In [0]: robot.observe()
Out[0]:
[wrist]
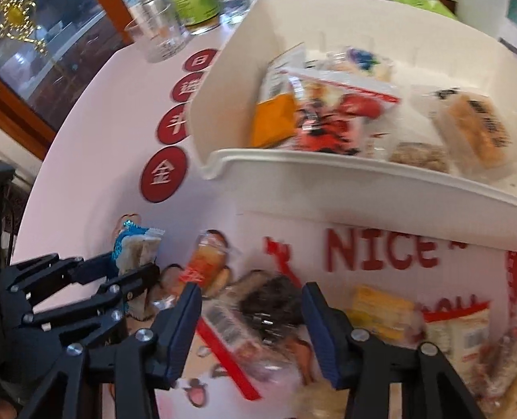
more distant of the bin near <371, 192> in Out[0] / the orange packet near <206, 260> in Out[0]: the orange packet
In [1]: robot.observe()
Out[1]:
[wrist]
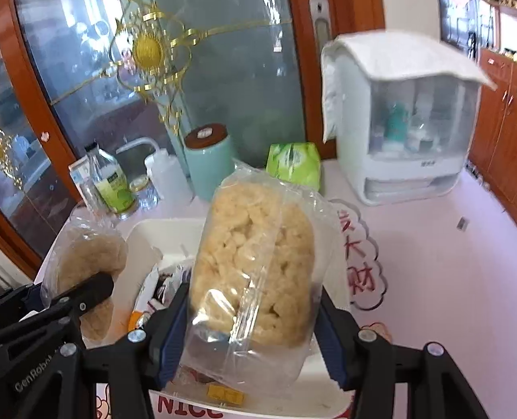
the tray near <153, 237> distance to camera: 15.1 inches
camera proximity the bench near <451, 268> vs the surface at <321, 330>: the surface at <321, 330>
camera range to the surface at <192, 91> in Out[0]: 10.7 inches
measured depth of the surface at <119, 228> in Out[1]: 19.8 inches
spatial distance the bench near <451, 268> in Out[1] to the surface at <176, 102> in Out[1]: 24.1 inches
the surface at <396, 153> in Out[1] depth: 13.5 inches
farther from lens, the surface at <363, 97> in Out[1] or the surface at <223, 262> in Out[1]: the surface at <363, 97> in Out[1]
